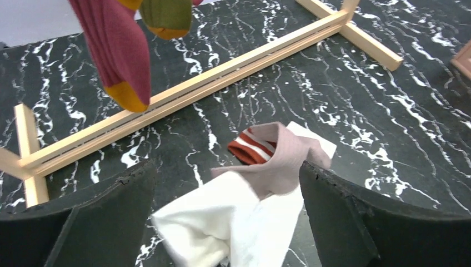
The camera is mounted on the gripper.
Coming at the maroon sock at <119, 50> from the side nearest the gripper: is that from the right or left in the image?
right
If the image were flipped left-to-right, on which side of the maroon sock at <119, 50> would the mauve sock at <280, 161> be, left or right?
left
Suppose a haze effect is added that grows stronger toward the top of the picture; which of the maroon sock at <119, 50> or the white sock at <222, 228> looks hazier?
the maroon sock
